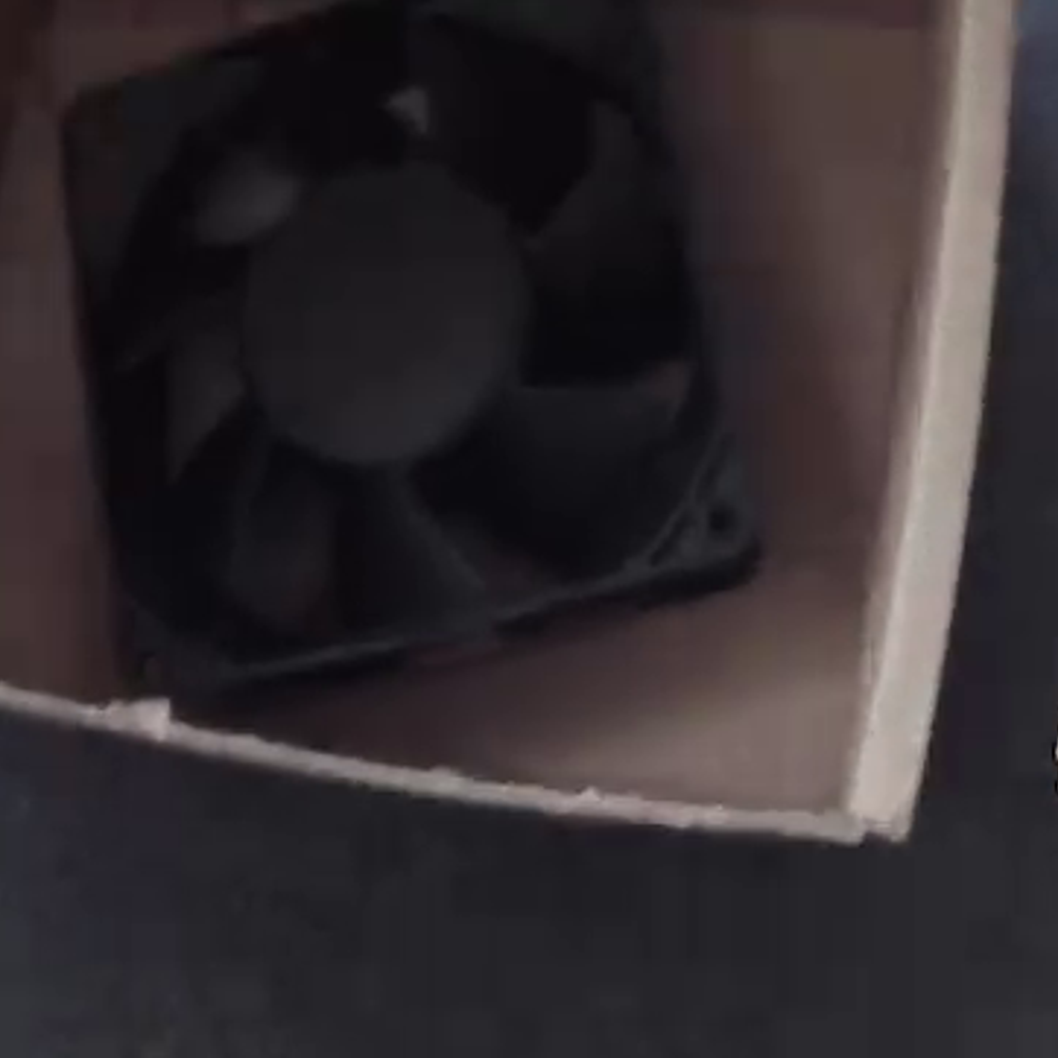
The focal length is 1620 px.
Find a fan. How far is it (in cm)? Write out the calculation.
Pixel: (407, 393)
Edge pixels: (102, 388), (678, 259)
Size in the image = √((678 - 102)² + (388 - 259)²) = 590 px
Real size ≈ 9.5 cm
Depth = focal length · real size / size in the image = 1620 · 9.5 / 590 = 26.1 cm
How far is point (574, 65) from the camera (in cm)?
25.6
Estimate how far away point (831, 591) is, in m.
0.245
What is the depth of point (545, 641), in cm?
25.1
